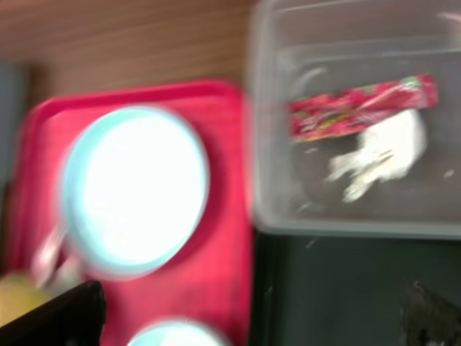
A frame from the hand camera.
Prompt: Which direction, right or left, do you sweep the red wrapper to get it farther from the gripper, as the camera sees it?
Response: right

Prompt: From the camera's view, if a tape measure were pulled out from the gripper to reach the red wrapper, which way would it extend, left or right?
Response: right

